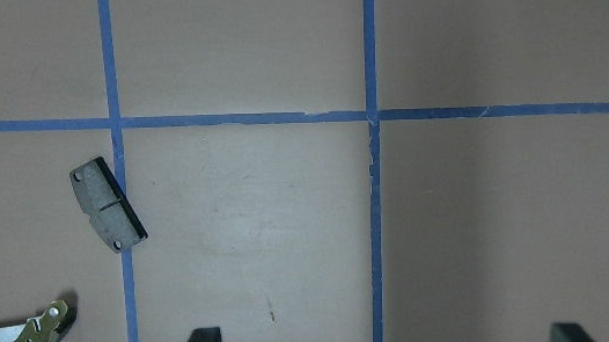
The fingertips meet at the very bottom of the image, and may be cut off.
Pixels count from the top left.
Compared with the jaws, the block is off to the left.
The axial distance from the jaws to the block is 34 cm.
